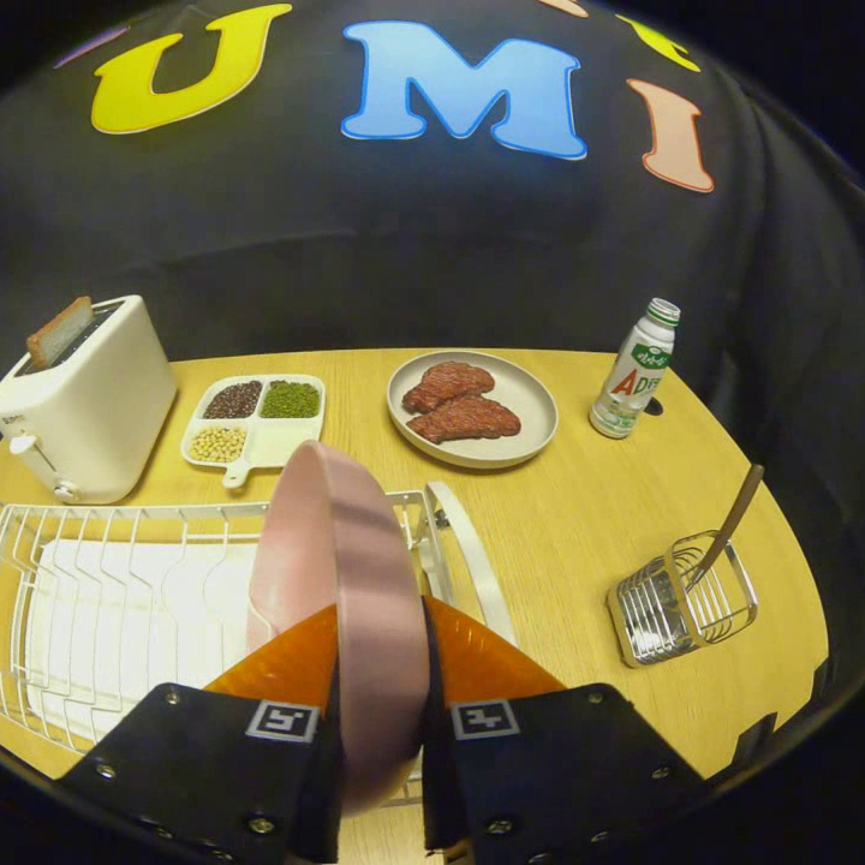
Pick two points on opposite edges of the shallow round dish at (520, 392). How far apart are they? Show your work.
Actual span ≈ 20.5 cm
Edges: (388, 409), (556, 409)
Span in pixels = 556 - 388 = 168 px
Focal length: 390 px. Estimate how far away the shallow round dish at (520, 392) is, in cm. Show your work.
Depth = focal length · actual span / span in pixels = 390 · 20.5 / 168 = 47.6 cm
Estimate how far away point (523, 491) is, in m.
0.374
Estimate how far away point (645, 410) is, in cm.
49.1
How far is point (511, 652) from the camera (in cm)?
9.1
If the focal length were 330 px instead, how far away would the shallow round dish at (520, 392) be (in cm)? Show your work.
Depth = focal length · actual span / span in pixels = 330 · 20.5 / 168 = 40.3 cm
